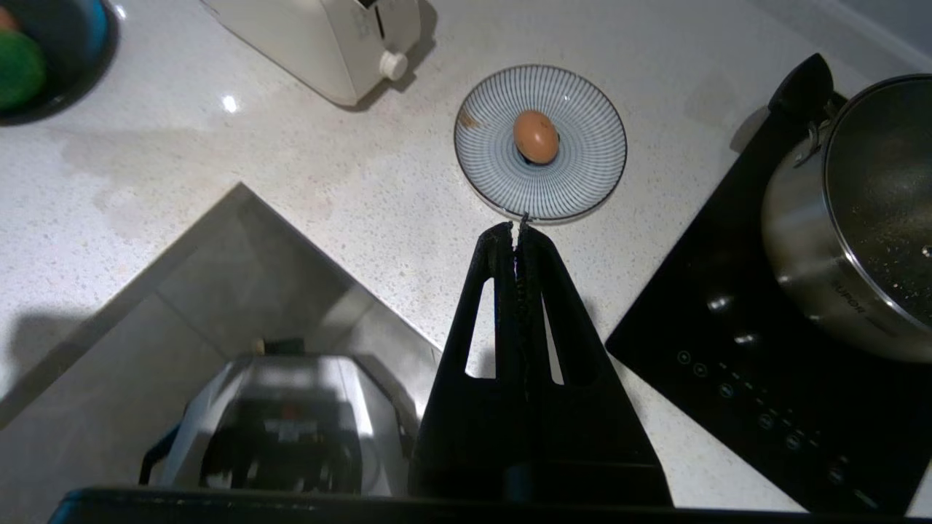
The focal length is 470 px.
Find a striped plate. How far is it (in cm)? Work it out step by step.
Position in the image: (555, 191)
Edges: (455, 143), (626, 143)
Apparent span = 626 - 455 = 171 px
Actual span ≈ 18.3 cm
Depth = focal length · actual span / apparent span = 470 · 18.3 / 171 = 50.3 cm
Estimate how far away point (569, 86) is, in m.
0.519
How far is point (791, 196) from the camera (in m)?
0.432
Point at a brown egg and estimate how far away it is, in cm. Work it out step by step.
Position in the image: (535, 132)
Edges: (523, 112), (548, 162)
Apparent span = √((548 - 523)² + (162 - 112)²) = 56 px
Actual span ≈ 5.7 cm
Depth = focal length · actual span / apparent span = 470 · 5.7 / 56 = 47.8 cm
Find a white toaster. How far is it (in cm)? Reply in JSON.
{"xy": [341, 41], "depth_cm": 41.3}
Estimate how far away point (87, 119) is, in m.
0.499
